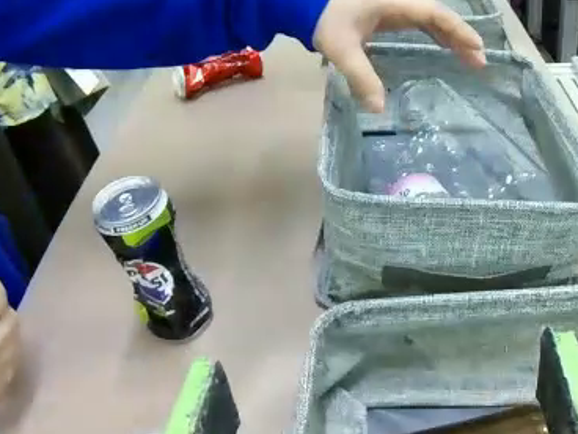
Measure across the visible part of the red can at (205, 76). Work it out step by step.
Physical size ≈ 12.4 cm
Opposite edges: (175, 85), (261, 60)
Size in pixels = sqrt((261 - 175)^2 + (85 - 60)^2) = 90 px
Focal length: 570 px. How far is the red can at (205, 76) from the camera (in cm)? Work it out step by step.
Depth = focal length * physical size / size in pixels = 570 * 12.4 / 90 = 78.5 cm
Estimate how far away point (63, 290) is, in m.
0.495
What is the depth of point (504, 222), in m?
0.388
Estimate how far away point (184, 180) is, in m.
0.612
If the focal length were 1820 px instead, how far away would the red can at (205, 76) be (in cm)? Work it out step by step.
Depth = focal length * physical size / size in pixels = 1820 * 12.4 / 90 = 250.8 cm
